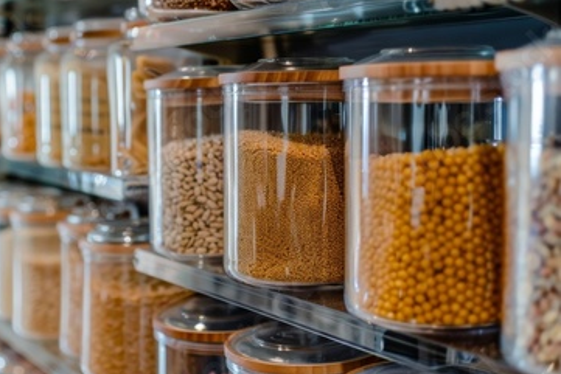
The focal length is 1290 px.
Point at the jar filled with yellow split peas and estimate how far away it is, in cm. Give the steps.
Position in the image: (425, 190)
Endpoints: (425, 50), (425, 329)
Span in pixels = 329 − 50 = 279 px
True span ≈ 19.0 cm
Distance = focal length × true span ÷ span in pixels = 1290 × 19.0 ÷ 279 = 87.8 cm
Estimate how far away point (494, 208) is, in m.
0.856
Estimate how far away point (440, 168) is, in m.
0.864
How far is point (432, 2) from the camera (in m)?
0.857
